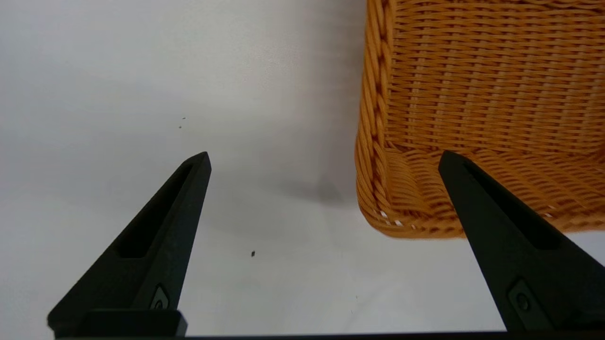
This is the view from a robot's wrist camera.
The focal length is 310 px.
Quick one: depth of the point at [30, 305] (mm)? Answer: 240 mm
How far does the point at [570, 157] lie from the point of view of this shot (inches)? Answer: 10.5 in
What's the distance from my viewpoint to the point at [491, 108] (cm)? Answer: 25.2 cm
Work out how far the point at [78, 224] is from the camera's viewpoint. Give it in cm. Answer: 23.1 cm
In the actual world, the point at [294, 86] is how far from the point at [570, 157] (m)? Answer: 0.251 m
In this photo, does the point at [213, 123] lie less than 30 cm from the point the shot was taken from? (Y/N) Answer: Y
